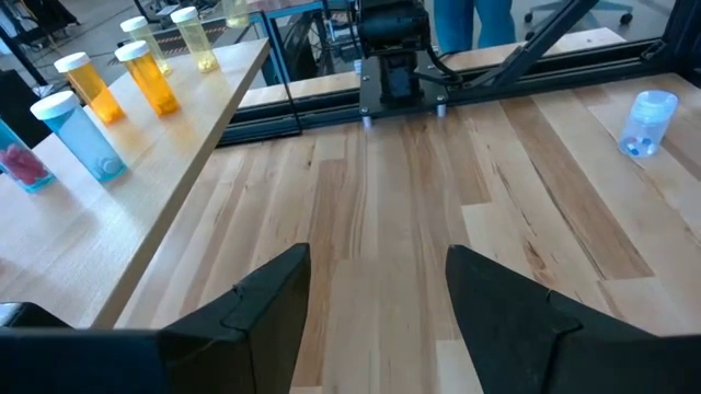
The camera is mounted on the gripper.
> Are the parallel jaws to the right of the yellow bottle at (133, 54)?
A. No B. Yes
B
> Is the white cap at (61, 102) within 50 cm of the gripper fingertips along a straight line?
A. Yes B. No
A
